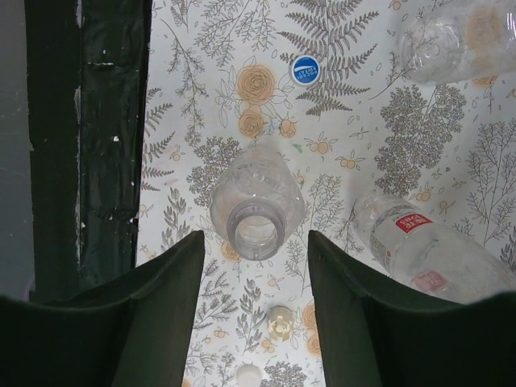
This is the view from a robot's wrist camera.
Input: If a depth cutoff kept only the closer of the bottle at (425, 254) and the white cap at (247, 374), would the bottle at (425, 254) be cut out?
Output: no
Input: By the rule that equal-sized things look smaller with distance, which of two equal-sized objects at these positions would seem largest, the bottle at (425, 254) or the white cap at (247, 374)?
Output: the bottle
Input: If the image were displayed upside down on a monitor, which of the white cap at (247, 374) or the bottle at (425, 254) would a viewer see further down the screen?
Output: the bottle
Input: If x increases rightward in the image, is the image x of the bottle at (425, 254) minus the image x of the white cap at (247, 374) positive or negative?
Output: positive
Input: Would the bottle at (425, 254) survive a crop that discards the right half of the image?
Output: no
